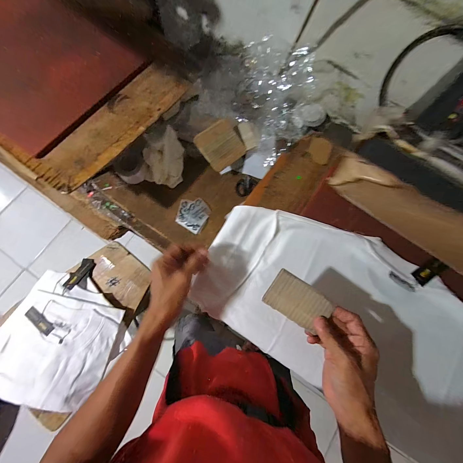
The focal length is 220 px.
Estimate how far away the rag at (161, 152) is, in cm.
56.6
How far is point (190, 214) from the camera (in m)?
0.568
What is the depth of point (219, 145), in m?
0.571
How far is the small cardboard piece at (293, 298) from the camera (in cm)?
31.3
